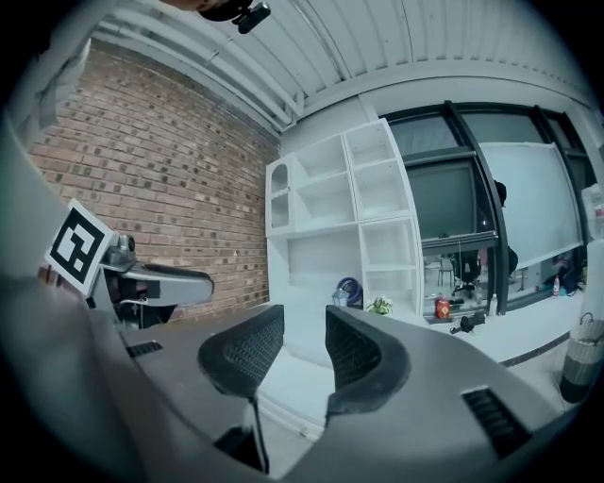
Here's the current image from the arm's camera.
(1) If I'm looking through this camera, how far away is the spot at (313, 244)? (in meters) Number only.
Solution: 1.247
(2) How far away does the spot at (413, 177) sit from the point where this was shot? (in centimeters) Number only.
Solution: 115.1
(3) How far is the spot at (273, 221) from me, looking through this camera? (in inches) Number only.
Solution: 44.2
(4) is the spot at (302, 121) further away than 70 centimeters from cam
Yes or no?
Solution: Yes
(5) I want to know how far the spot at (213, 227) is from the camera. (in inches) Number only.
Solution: 34.7
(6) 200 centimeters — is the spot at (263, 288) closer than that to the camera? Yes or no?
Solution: Yes
